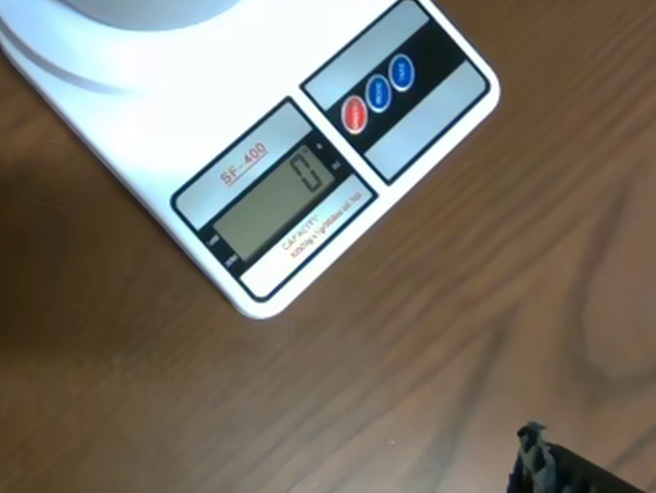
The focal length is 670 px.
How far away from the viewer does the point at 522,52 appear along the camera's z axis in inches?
12.95

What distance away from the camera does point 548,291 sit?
0.30m

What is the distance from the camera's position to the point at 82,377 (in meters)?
0.25

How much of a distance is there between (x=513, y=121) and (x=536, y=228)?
5.0 cm

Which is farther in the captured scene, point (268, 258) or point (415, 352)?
point (415, 352)

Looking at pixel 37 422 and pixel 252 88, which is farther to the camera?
pixel 252 88

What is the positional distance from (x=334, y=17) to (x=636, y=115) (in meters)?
0.15

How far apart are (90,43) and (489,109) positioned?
0.17m

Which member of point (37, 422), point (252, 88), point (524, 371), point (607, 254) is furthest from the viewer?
point (607, 254)

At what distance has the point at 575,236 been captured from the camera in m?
0.31

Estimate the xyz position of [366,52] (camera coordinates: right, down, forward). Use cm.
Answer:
(1.5, -8.2, 28.7)

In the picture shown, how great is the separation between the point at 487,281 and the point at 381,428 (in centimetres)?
7.8

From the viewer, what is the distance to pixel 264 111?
0.27 metres

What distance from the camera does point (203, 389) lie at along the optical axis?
0.26 metres

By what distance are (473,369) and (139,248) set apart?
0.480 feet

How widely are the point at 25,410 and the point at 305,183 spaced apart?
14.4cm

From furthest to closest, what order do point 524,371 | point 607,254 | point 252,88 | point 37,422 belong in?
point 607,254 > point 524,371 > point 252,88 > point 37,422

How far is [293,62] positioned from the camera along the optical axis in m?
0.28

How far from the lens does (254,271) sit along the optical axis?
10.23 inches

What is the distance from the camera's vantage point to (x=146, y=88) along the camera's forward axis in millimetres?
253

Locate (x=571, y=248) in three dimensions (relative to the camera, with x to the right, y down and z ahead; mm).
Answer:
(103, 1, 311)

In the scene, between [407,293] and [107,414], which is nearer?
[107,414]

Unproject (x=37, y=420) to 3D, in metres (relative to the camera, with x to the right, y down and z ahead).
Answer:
(-0.113, 0.068, 0.245)
